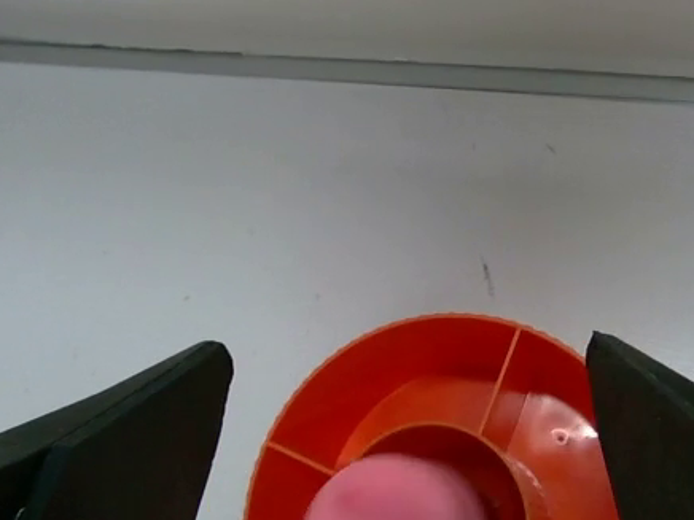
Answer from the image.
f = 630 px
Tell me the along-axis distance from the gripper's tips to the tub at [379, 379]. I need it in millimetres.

about 55 mm

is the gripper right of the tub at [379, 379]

yep

